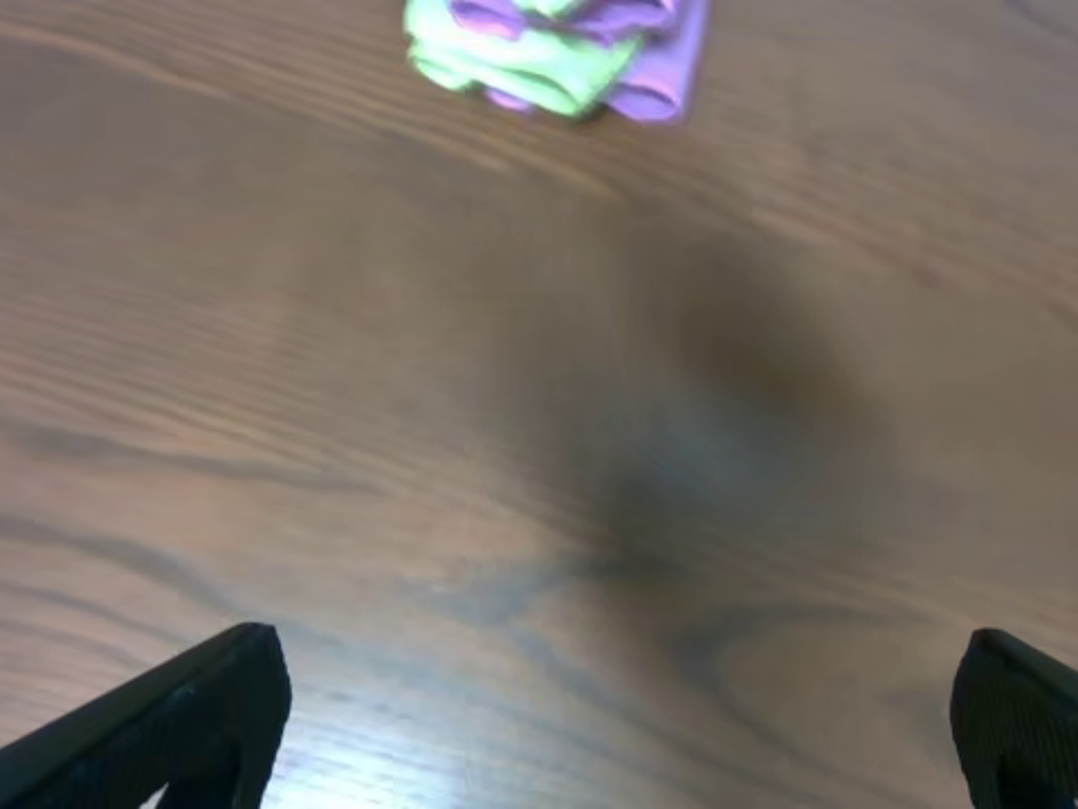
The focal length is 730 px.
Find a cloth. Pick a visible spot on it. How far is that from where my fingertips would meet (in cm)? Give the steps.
Where the fingertips would meet: pixel (606, 664), depth ≈ 9.5 cm
Cloth: pixel (555, 70), depth ≈ 37.3 cm
Forward = object depth - fingertip depth = 37.3 - 9.5 = 27.8 cm
Right of the fingertips ≈ -2.9 cm
Down from the fingertips ≈ -20.6 cm
Distance = √(forward² + right² + down²) = √(27.8² + (-2.9)² + (-20.6)²) = 34.7 cm
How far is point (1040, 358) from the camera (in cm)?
39.2
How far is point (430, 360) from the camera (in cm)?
34.9
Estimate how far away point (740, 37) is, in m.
0.438
